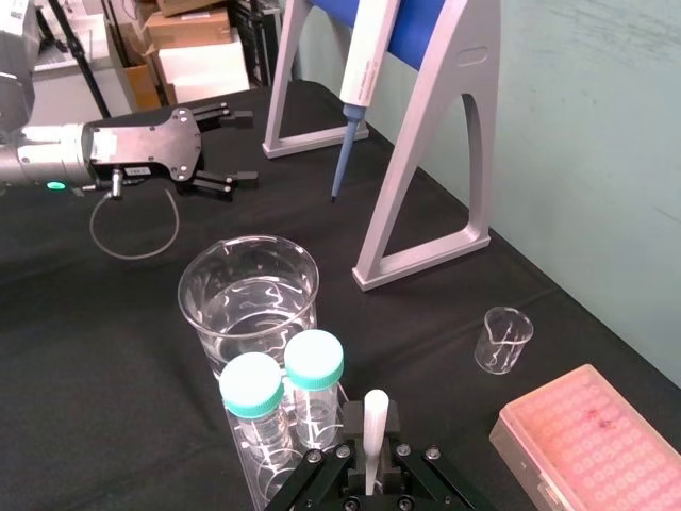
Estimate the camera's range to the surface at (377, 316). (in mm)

409mm

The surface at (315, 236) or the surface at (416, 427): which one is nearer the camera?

the surface at (416, 427)

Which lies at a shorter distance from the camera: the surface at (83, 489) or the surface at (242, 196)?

the surface at (83, 489)

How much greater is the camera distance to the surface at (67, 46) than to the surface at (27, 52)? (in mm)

752mm

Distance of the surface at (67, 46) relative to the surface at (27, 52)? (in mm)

974mm

